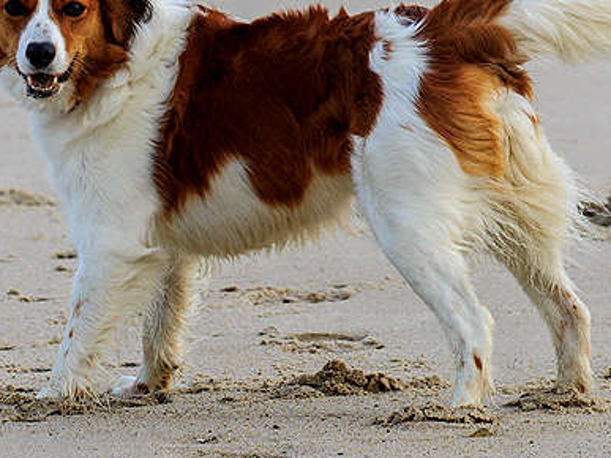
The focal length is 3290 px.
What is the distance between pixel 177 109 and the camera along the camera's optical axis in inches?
401

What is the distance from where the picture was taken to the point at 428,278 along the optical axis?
31.0 ft

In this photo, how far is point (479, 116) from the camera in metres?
9.44

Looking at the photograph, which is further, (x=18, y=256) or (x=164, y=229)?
(x=18, y=256)

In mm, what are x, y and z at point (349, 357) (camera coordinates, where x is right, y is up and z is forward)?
(145, -422, 10832)

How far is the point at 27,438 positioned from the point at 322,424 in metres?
0.84

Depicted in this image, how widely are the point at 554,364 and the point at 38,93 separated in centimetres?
190

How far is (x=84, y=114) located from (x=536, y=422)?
6.15 ft

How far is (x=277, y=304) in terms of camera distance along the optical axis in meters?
12.1

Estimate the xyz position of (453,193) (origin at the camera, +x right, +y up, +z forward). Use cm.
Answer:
(42, 10, 939)

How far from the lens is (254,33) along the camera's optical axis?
33.6 feet

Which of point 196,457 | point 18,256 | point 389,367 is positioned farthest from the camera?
point 18,256

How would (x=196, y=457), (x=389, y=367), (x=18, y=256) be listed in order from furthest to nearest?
(x=18, y=256) → (x=389, y=367) → (x=196, y=457)

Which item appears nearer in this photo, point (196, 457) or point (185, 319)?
point (196, 457)

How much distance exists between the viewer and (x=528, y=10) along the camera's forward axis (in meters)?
9.60

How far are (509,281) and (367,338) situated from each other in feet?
4.06

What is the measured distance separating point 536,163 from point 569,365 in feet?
2.11

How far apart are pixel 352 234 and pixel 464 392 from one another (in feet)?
3.68

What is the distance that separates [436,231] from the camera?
939cm

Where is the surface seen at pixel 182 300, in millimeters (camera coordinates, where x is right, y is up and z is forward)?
(-408, -238, 10913)

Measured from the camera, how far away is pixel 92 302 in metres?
10.2

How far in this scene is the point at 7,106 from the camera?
17.4 metres
